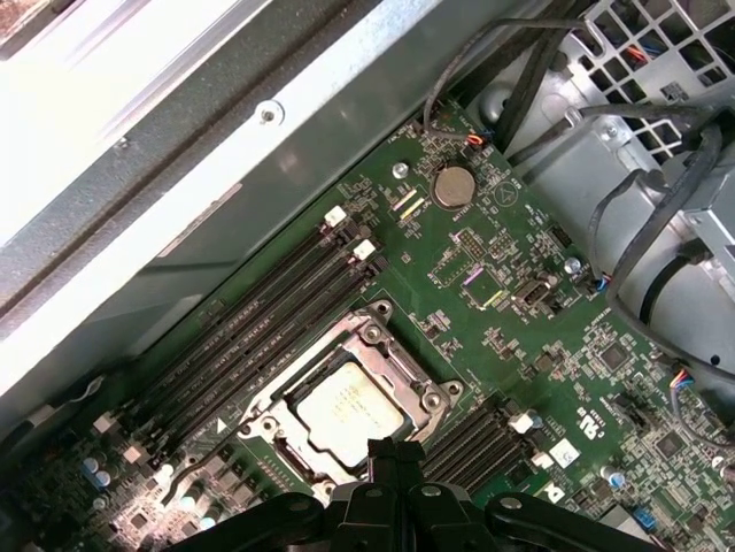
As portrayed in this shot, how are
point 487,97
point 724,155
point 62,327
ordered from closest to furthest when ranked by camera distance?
1. point 62,327
2. point 724,155
3. point 487,97

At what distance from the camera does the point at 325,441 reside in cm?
22.8

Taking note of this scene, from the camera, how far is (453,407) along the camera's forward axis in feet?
0.770

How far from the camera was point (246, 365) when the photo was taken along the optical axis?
0.752 ft

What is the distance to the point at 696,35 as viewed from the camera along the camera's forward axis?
6.69 inches

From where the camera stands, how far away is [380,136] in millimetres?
216

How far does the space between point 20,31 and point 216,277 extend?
172 millimetres

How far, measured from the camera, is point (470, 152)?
227mm

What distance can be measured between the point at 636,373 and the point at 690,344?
0.042 meters

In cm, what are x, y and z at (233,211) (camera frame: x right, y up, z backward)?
(-4.2, 2.2, -14.3)

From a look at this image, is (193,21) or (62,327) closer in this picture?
(62,327)

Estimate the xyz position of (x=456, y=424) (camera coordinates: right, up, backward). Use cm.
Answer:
(4.6, -7.4, -23.6)

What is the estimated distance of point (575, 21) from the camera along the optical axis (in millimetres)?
210

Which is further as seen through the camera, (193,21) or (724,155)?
(193,21)

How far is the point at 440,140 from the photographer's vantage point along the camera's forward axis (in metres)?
0.227

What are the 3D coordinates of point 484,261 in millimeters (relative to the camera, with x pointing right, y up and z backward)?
(59, 10, -232)

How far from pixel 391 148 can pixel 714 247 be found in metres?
0.141

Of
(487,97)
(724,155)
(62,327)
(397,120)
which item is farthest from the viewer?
(487,97)

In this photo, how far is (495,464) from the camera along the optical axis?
233 millimetres

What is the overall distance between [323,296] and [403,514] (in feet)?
0.433

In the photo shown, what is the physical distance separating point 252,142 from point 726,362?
0.290m

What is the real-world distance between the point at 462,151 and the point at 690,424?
0.625 ft
